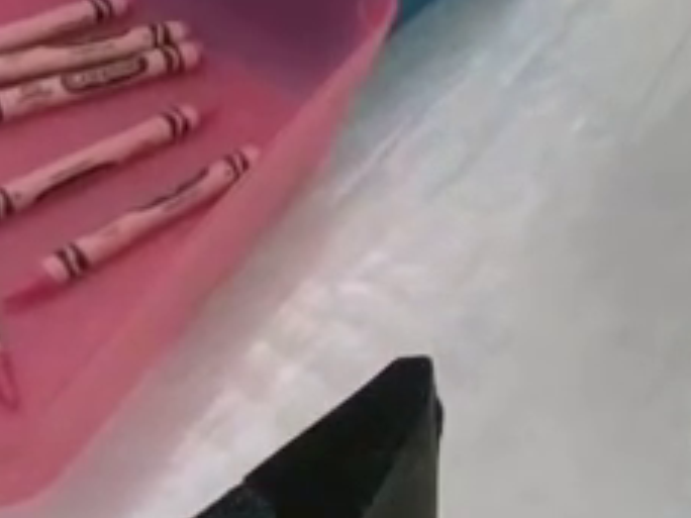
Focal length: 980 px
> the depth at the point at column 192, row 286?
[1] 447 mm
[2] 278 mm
2
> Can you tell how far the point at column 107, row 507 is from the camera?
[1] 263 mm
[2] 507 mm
1
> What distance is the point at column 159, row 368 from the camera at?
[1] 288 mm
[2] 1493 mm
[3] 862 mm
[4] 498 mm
1
